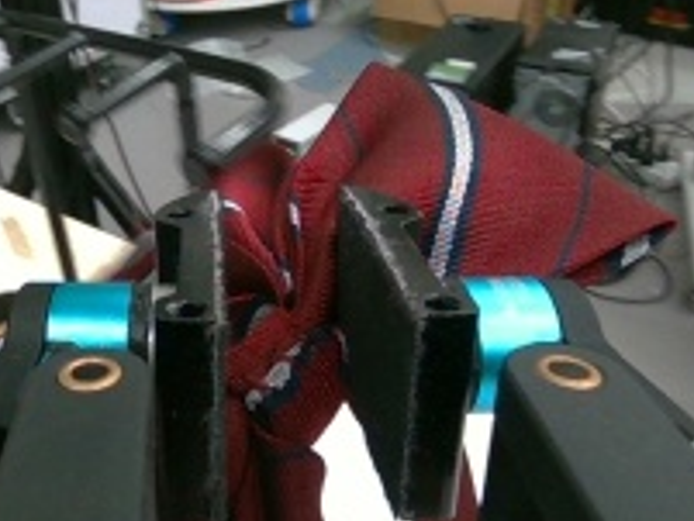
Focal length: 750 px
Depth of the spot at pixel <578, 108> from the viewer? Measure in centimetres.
159.7

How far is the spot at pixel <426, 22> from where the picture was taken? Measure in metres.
2.527

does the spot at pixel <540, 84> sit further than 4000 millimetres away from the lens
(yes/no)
No

